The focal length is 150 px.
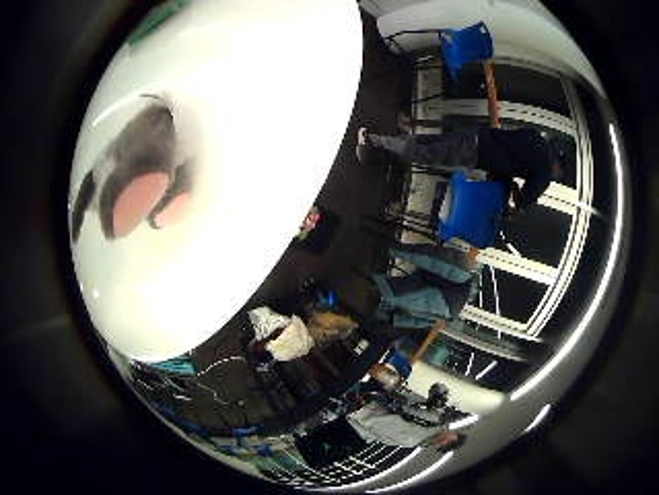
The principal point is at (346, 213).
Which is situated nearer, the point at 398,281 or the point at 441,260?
the point at 441,260

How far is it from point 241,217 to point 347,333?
1.34 meters

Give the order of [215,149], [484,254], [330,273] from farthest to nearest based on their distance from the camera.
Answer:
[484,254], [330,273], [215,149]

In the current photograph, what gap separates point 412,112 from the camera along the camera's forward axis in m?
1.78

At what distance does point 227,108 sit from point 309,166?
0.13 meters

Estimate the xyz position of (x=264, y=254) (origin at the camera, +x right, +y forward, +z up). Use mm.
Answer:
(-116, 190, -61)

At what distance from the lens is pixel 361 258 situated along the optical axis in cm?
165.7

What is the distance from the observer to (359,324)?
2.794 feet

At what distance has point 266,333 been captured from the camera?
28.78 inches

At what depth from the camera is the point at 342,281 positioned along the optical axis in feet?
4.96

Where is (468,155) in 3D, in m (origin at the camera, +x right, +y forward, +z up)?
(0.747, 0.765, 0.342)

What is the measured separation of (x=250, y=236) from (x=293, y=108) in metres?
0.17

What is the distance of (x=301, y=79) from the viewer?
16.2cm

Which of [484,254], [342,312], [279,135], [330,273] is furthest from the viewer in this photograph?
[484,254]

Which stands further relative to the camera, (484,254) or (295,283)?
(484,254)

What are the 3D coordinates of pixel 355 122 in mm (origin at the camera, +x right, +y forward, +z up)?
(56, 1208, 757)

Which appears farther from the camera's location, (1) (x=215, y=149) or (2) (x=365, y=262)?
(2) (x=365, y=262)

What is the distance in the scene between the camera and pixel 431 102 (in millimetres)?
1855

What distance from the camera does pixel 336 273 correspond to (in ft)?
4.64

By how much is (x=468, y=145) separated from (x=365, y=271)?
1623 mm

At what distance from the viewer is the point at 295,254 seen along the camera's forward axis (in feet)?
3.46

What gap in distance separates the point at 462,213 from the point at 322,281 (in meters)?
1.25

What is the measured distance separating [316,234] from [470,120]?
2512 mm
